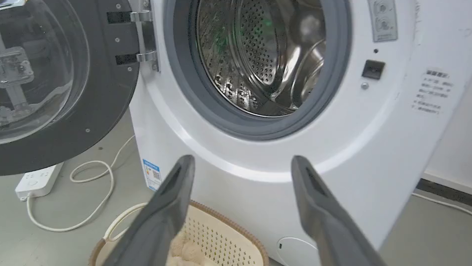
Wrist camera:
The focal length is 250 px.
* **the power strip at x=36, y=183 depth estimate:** 77 centimetres
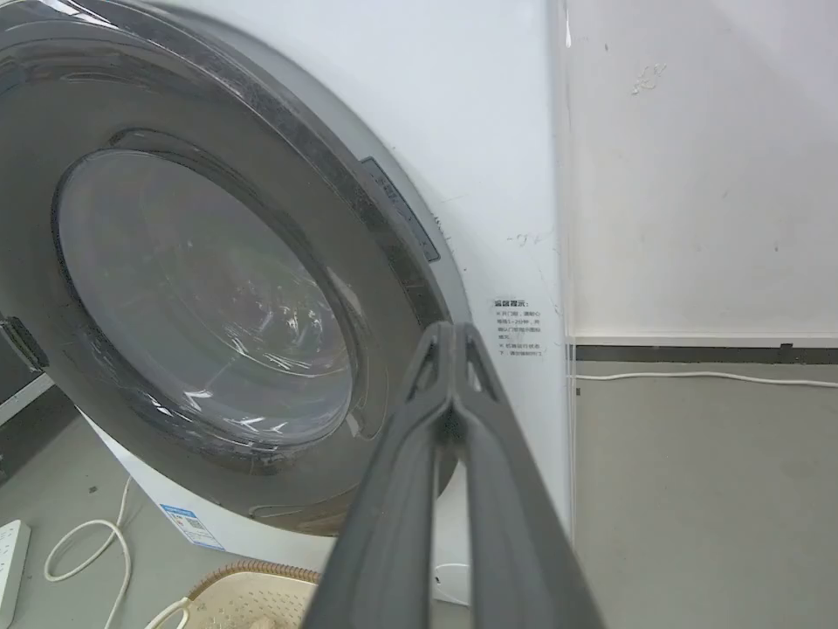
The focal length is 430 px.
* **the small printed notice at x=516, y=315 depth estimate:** 28 centimetres
